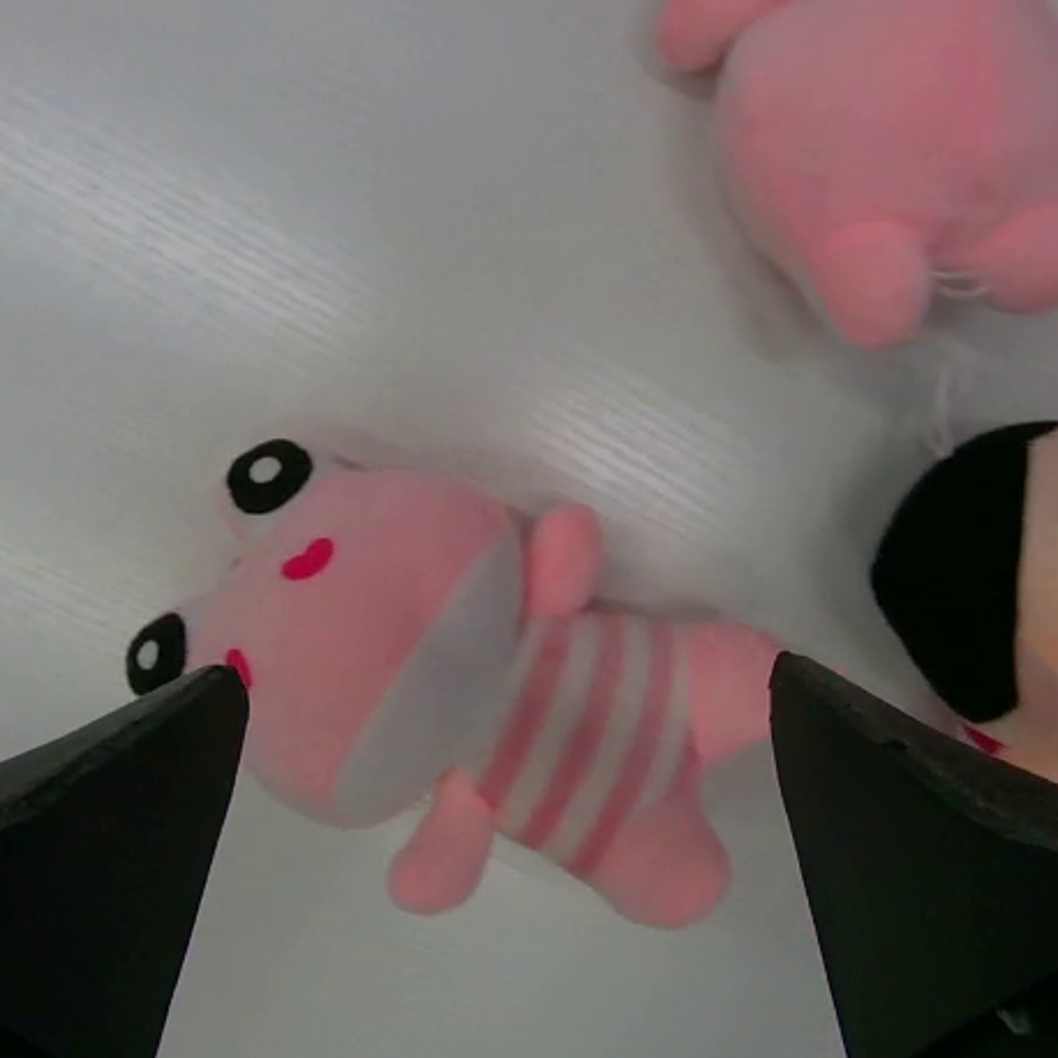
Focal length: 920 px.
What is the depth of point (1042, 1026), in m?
0.070
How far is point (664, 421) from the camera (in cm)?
32.7
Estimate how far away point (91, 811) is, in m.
0.098
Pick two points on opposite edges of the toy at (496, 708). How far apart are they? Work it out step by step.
Real size ≈ 18.7 cm
Edge pixels: (143, 630), (721, 758)
Apparent size = √((721 − 143)² + (758 − 630)²) = 592 px
